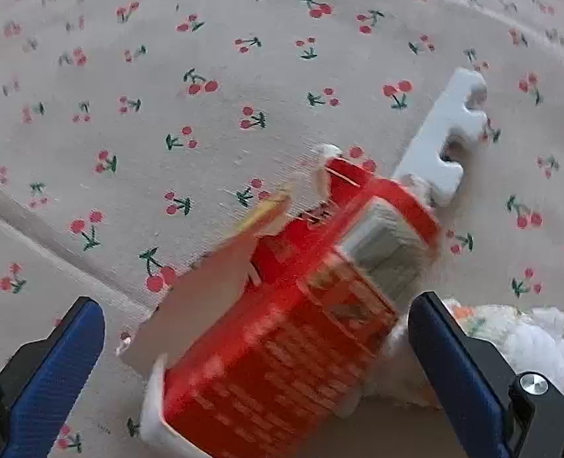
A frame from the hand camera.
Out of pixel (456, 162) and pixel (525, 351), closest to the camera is pixel (525, 351).
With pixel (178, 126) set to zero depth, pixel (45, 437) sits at -9.8 centimeters.
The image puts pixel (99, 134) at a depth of 16.8 centimeters.
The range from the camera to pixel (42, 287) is 14.4 centimeters.
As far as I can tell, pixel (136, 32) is 18.8 centimeters from the camera.
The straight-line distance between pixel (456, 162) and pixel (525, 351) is 8.2 centimeters.
